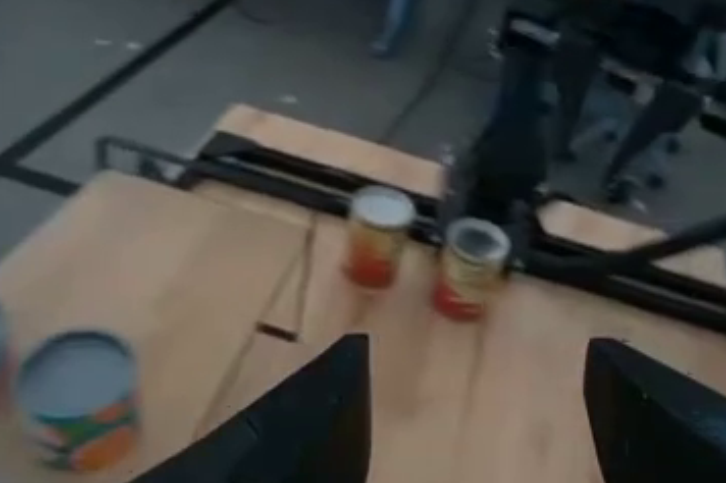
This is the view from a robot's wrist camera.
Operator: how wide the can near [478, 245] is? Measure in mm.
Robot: 68 mm.
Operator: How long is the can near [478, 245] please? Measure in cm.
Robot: 11.6 cm.
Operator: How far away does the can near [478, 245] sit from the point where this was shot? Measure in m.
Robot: 0.744 m.
